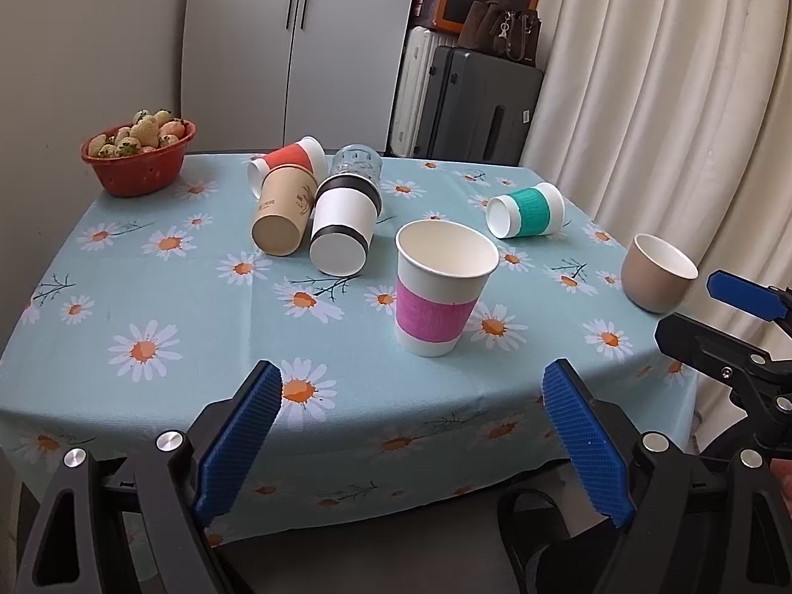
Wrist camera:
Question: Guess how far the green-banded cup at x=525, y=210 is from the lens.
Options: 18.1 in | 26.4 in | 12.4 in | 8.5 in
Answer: 18.1 in

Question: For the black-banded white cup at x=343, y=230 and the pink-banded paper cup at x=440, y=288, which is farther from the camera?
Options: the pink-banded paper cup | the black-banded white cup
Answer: the black-banded white cup

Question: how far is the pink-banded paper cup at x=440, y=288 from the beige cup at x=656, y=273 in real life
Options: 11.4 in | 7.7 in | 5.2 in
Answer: 11.4 in

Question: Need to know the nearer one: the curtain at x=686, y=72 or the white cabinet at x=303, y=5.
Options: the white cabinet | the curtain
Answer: the curtain

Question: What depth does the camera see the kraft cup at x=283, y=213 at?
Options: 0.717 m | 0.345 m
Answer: 0.345 m

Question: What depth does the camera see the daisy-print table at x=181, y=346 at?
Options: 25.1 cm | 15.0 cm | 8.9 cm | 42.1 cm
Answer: 25.1 cm

